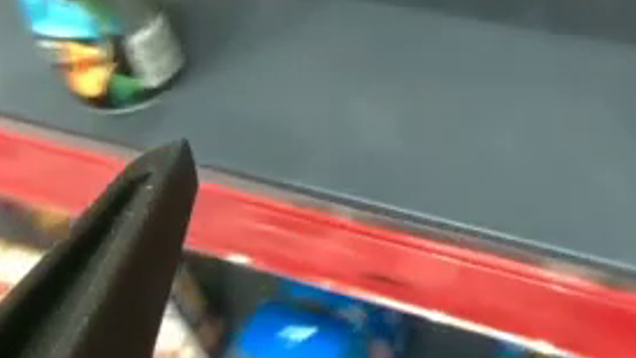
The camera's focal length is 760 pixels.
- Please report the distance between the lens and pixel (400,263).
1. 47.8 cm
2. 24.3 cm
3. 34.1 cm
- 3
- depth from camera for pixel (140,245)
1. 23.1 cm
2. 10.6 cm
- 2
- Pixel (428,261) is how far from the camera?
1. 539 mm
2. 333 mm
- 2
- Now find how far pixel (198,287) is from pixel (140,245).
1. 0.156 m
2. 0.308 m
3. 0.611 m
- 3
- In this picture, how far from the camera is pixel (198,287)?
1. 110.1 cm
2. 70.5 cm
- 2
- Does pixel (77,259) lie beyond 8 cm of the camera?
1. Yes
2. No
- 1
